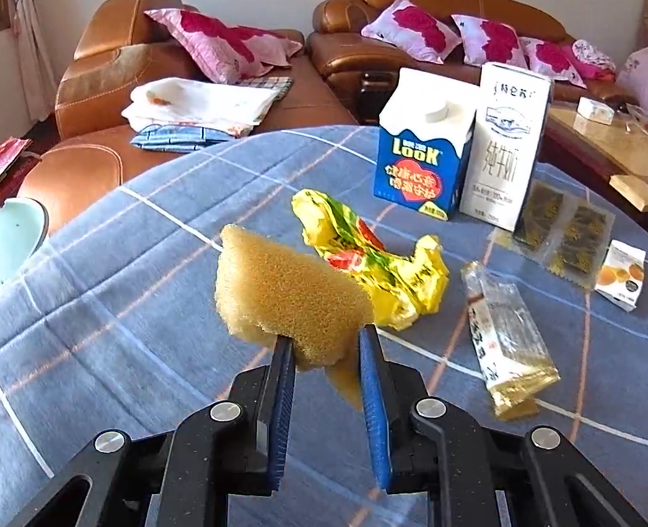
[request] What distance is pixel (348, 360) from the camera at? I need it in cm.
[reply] about 11.9 cm
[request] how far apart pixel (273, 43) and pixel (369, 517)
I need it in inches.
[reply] about 77.0 in
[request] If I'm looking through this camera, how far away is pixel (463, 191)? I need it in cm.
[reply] about 30.9 cm
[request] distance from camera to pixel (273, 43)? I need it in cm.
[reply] about 166.4 cm
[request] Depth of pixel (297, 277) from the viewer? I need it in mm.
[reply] about 121 mm
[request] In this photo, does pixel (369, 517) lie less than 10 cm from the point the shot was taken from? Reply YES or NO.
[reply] NO
